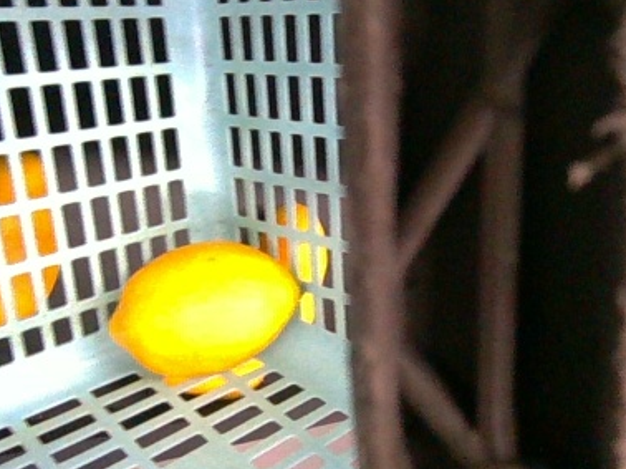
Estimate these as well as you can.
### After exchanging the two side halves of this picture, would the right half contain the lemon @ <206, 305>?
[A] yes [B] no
A

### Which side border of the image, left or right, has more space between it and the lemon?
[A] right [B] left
A

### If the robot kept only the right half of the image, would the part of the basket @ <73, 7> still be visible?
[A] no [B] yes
A

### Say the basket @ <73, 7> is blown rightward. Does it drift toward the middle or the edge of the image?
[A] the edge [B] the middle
B

